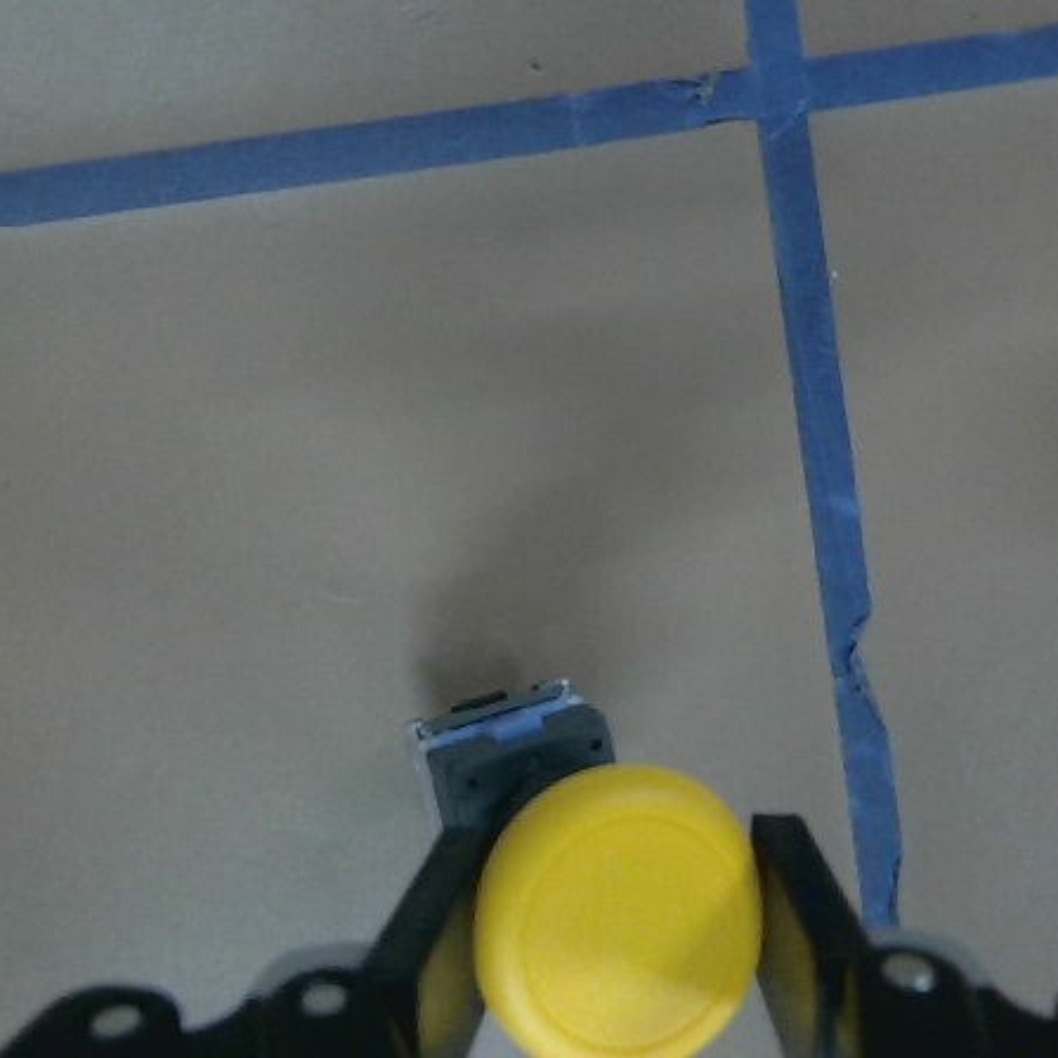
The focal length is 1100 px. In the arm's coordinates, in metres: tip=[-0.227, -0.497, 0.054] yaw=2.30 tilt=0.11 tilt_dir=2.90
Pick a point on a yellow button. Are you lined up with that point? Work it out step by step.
Yellow button: pixel (617, 917)
Where the gripper would land: (612, 886)
Offset right in the picture ≈ -0.002 m
Offset up in the picture ≈ 0.005 m (as if seen from straight overhead; perspective puts the point's pixel below the landing spot)
Picture right, in the arm's axes = (cos(yaw), sin(yaw)) = (cos(2.30), sin(2.30)) = (-0.666, 0.746)
Picture up, in the arm's axes = (-sin(yaw), cos(yaw)) = (-0.746, -0.666)
Move = offset right × picture right + offset up × picture up = -0.002 × (-0.666, 0.746) + 0.005 × (-0.746, -0.666) = (-0.002, -0.005) m
Target = tip + move = (-0.227, -0.497) + (-0.002, -0.005) = (-0.229, -0.502) m
Length of the move = √((-0.002)² + (-0.005)²) = 0.005 m
Lined up (within 0.02 m)? 0.005 < 0.02, so yes
